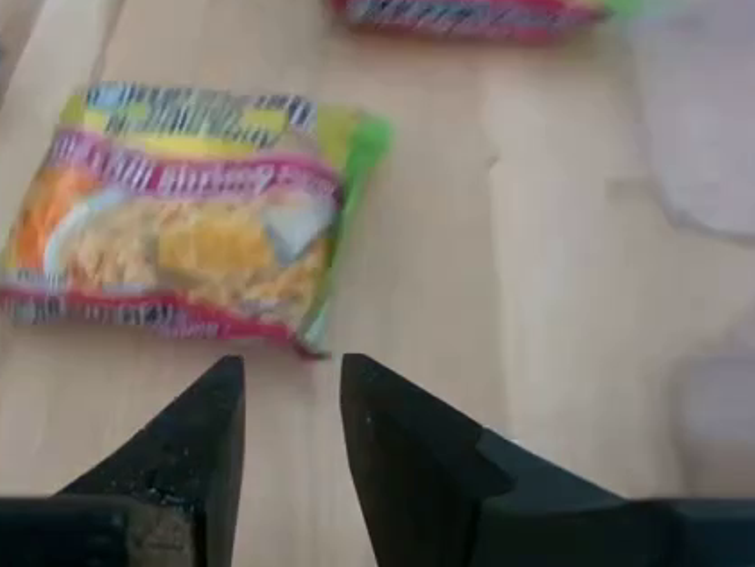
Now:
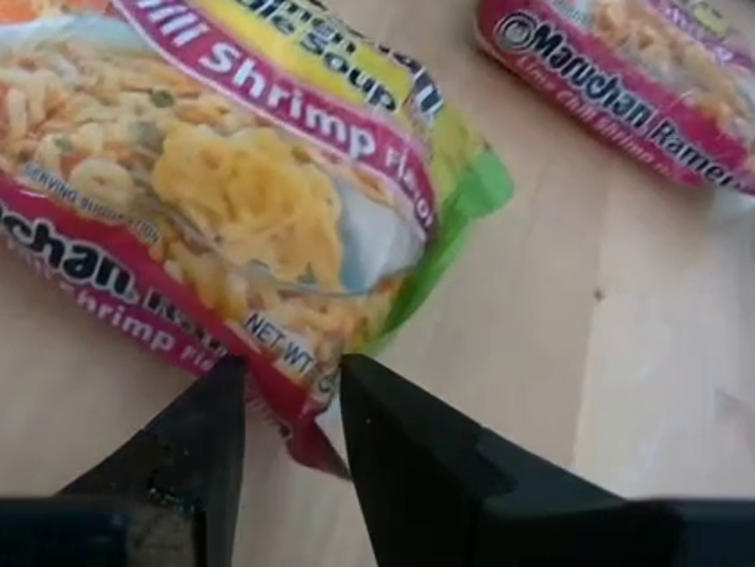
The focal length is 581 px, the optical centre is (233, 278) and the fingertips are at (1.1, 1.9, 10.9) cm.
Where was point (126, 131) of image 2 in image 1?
[139, 244]
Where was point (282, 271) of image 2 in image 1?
[244, 273]
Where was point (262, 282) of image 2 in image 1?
[236, 283]
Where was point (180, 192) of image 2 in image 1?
[178, 260]
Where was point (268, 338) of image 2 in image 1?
[252, 306]
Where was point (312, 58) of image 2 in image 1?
[217, 139]
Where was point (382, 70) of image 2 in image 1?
[263, 118]
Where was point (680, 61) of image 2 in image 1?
out of view
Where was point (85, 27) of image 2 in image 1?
[97, 201]
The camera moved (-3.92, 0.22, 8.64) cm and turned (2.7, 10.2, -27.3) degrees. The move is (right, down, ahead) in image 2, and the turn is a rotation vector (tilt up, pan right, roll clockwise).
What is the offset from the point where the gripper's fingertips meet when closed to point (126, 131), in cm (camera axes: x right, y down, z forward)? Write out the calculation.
Match in image 1: (139, 244)
Lens distortion: small
Corrected for the turn = (139, 244) rotated by (-2.7, -10.2, 27.3) degrees = (54, 204)
Disparity in y = 204 - 131 = 73 px
Pixels from centre = 204 - 278 = -74 px
Depth = (focal length · move down - pixels from centre · move ahead) / disparity = (581 · 0.22 - (-74) · 8.64) / 73 = (127.82 - (-639.36)) / 73 = 767.18 / 73 = 10.5 cm
Right of the camera = (x - centre x) · depth / focal length = (126 - 233) · 10.5 / 581 = -1.9 cm
Down from the camera = (y - centre y) · depth / focal length = (131 - 278) · 10.5 / 581 = -2.7 cm
From the fingertips = (right, down, depth) - fingertips = (-1.9, -2.7, 10.5) - (1.1, 1.9, 10.9) = (-3.0, -4.6, -0.4) cm
Would closing now pinch that exact spot? no
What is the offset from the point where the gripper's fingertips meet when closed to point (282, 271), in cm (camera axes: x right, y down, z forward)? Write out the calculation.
Match in image 1: (244, 273)
Lens distortion: small
Corrected for the turn = (244, 273) rotated by (-2.7, -10.2, 27.3) degrees = (138, 281)
Disparity in x = 138 - 282 = -144 px
Pixels from centre = 138 - 233 = -95 px
Depth = (focal length · move right - pixels from centre · move ahead) / disparity = (581 · (-3.92) - (-95) · 8.64) / (-144) = (-2277.52 - (-820.8)) / (-144) = -1456.72 / (-144) = 10.1 cm
Right of the camera = (x - centre x) · depth / focal length = (282 - 233) · 10.1 / 581 = 0.9 cm
Down from the camera = (y - centre y) · depth / focal length = (271 - 278) · 10.1 / 581 = -0.1 cm
From the fingertips = (right, down, depth) - fingertips = (0.9, -0.1, 10.1) - (1.1, 1.9, 10.9) = (-0.2, -2.0, -0.8) cm
Would closing now pinch that exact spot? no
